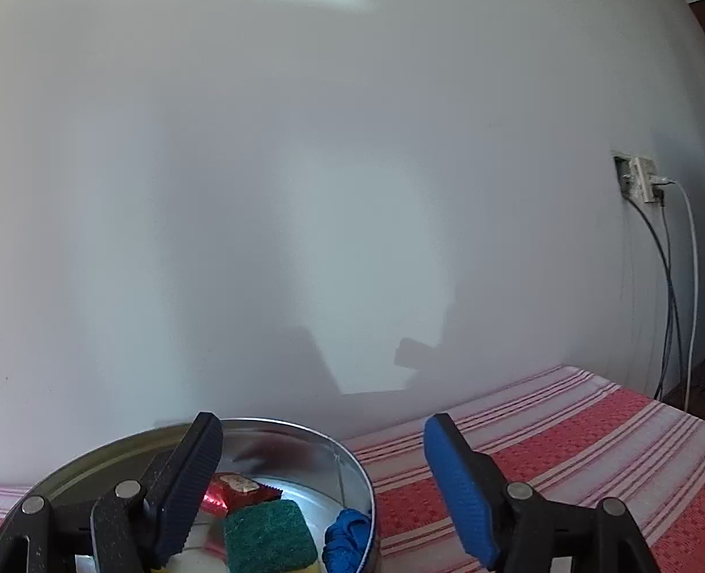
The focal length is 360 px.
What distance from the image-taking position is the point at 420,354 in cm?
35.2

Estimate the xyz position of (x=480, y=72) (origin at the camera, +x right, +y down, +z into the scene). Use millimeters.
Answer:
(156, -258, 346)

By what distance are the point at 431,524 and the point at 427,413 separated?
167 millimetres

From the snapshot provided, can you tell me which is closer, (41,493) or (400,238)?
(41,493)

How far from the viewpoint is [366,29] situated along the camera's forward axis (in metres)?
0.307

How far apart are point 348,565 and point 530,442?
208mm

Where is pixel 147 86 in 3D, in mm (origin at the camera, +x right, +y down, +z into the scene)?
(-188, -200, 259)

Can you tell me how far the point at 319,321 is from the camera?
0.323m

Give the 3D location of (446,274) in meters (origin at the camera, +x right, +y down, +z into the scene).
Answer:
(0.096, -0.014, 0.354)

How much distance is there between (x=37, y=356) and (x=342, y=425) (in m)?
0.331

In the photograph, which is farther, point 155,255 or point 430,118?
point 430,118

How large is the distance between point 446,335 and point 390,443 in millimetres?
125

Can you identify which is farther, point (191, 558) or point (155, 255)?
point (155, 255)

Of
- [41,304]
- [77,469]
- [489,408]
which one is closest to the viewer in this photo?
[77,469]

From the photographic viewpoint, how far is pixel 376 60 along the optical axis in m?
0.314

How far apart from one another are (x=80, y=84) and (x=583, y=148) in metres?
0.620

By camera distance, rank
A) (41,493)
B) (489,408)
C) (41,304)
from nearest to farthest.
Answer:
(41,493) → (41,304) → (489,408)

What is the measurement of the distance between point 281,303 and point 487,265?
0.726 ft

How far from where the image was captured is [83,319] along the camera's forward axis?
0.864ft

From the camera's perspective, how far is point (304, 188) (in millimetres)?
310

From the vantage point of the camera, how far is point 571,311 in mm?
412

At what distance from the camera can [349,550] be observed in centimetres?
14.9

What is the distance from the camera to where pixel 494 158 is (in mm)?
359
